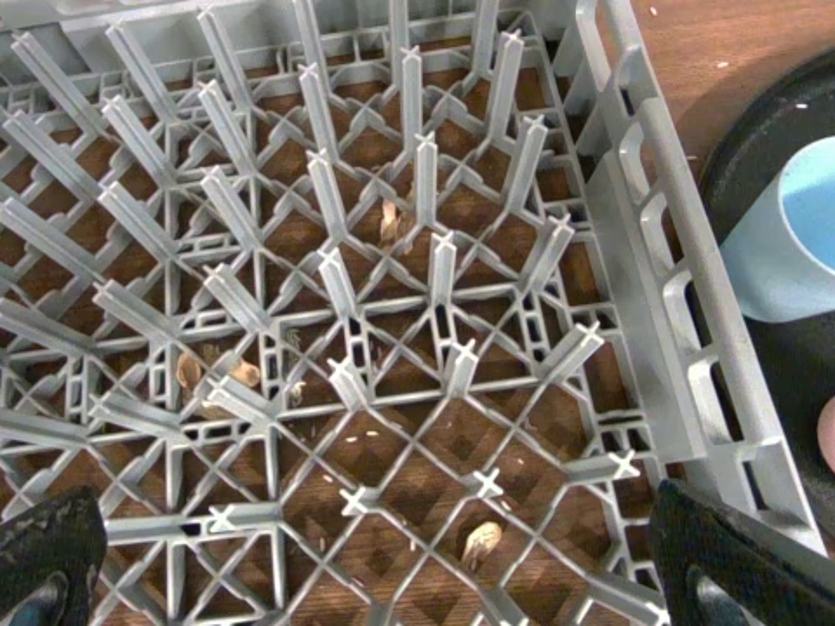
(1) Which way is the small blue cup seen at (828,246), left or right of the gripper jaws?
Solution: right
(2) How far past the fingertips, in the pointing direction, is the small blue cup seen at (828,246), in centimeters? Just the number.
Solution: 21.6
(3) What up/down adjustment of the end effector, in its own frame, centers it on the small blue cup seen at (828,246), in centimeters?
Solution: 2.7 down
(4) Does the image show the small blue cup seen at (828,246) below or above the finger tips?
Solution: above
